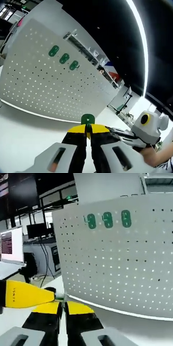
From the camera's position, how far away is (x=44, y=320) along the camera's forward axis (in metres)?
0.069

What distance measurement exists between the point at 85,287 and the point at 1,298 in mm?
358

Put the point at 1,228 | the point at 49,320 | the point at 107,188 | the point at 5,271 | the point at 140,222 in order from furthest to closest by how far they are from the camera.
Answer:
the point at 1,228
the point at 107,188
the point at 5,271
the point at 140,222
the point at 49,320

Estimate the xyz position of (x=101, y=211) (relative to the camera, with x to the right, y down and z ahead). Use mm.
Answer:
(48, -132, 291)

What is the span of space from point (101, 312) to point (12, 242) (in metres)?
0.667

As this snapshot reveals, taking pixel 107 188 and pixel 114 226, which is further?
pixel 107 188

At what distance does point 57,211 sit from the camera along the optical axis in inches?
14.48

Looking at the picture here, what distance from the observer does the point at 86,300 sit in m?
0.441

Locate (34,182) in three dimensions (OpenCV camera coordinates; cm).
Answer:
(-24.1, -38.5, 41.1)

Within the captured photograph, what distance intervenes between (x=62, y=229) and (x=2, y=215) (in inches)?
16.39

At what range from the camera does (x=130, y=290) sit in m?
0.326

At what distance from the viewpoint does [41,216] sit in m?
4.336

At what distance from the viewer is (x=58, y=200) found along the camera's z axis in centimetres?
369.0

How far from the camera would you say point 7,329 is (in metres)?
0.269

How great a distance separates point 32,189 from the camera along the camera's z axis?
16.66 inches

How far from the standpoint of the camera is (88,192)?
2567mm

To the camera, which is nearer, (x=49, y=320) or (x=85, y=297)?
(x=49, y=320)

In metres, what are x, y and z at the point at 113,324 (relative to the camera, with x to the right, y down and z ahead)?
(0.102, 0.217, 0.325)

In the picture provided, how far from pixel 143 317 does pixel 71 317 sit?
36.8cm

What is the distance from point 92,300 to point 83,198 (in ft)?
9.435

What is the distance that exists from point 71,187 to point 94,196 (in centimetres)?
134.0

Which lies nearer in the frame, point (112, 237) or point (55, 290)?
point (112, 237)

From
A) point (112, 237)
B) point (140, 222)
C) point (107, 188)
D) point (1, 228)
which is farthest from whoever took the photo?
point (1, 228)
